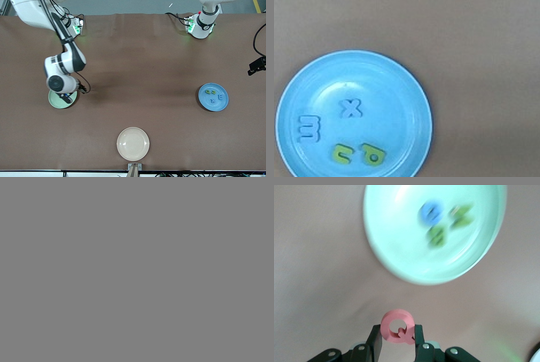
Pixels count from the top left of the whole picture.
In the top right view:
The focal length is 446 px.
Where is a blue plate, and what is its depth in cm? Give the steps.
Location: (392, 102)
Edge pixels: (275, 127), (431, 127)
Size in the image = 431 - 275 = 156 px
Real size: about 20.0 cm
Distance = focal length * real size / size in the image = 446 * 20.0 / 156 = 57.2 cm
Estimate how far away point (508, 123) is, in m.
0.595
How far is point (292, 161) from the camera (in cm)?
58.0
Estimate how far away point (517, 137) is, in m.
0.597
